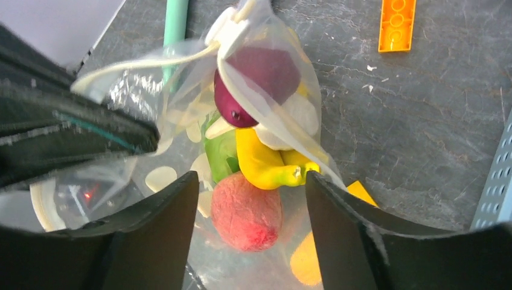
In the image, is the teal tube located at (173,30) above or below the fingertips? above
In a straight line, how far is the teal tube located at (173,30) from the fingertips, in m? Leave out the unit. 0.362
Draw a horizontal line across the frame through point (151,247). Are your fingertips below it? no
